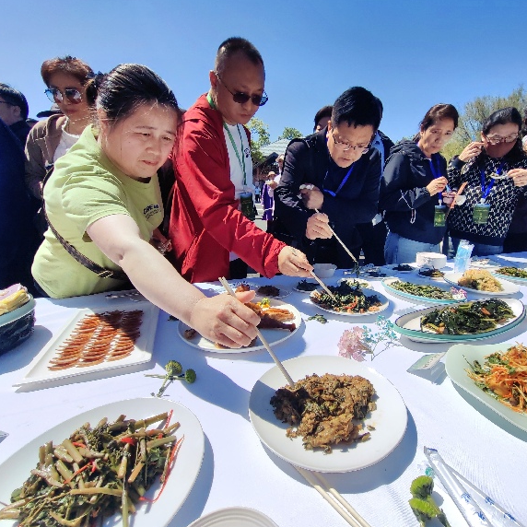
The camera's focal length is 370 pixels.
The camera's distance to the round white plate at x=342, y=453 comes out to 52.8 centimeters.
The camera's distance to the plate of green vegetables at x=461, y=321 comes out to 89.7 centimeters.
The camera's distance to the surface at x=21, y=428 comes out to 57.2 centimeters.
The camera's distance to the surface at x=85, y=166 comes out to 79.3 centimeters.
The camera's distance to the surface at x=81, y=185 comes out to 75.6 centimeters.
